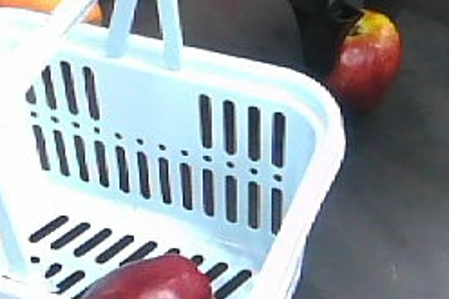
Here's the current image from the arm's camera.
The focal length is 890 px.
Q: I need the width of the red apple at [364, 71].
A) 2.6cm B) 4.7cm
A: B
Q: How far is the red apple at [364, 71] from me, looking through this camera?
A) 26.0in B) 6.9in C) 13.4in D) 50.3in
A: A
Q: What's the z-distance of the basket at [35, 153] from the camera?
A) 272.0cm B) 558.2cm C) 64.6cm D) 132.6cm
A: C
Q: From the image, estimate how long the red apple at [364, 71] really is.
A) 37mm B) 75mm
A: B
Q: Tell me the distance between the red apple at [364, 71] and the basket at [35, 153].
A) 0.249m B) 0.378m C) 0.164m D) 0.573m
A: A
